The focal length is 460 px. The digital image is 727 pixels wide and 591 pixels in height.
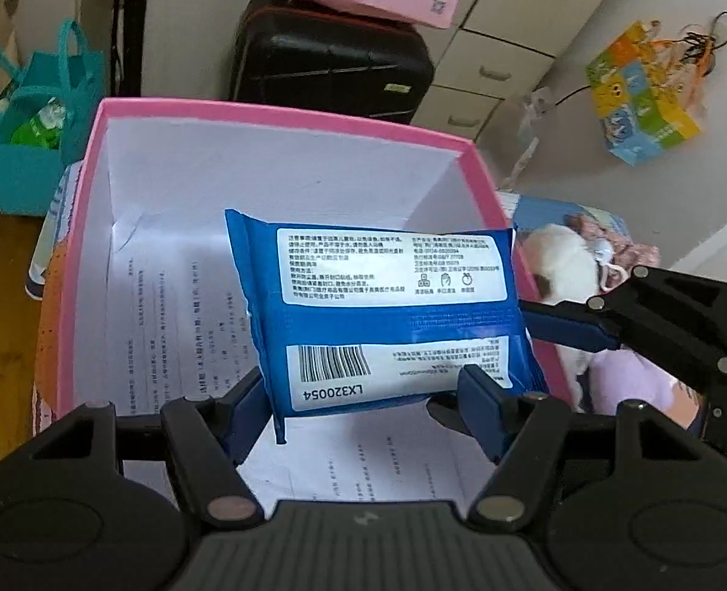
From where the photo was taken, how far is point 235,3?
74.5 centimetres

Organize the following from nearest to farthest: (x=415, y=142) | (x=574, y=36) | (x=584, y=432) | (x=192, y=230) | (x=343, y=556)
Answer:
(x=343, y=556), (x=584, y=432), (x=415, y=142), (x=192, y=230), (x=574, y=36)

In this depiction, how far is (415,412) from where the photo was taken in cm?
28.1

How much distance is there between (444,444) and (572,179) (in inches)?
40.80

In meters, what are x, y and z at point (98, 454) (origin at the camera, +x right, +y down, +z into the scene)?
(-0.048, 0.030, 0.071)

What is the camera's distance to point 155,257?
0.261 m

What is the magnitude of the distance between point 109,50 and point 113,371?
37.83 inches

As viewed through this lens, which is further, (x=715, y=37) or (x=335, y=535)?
(x=715, y=37)

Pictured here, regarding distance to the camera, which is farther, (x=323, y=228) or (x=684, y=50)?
(x=684, y=50)

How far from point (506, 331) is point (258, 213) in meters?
0.172

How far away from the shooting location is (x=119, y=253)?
0.251 metres

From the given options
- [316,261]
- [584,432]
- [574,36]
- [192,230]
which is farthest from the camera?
[574,36]

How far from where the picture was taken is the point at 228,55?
2.813ft

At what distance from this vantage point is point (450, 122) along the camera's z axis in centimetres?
124.6

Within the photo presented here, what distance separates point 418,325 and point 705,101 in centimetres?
96.3

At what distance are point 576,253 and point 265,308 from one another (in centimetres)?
26.3

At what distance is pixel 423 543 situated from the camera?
56mm

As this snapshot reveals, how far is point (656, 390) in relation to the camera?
0.330 meters

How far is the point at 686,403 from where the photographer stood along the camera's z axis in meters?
0.397

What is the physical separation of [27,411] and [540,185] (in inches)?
54.61

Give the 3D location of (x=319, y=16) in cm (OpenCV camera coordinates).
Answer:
(-7.7, -48.1, 68.8)

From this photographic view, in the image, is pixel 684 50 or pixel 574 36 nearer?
pixel 684 50

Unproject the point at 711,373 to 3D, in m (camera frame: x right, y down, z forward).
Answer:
(0.127, 0.031, 0.130)
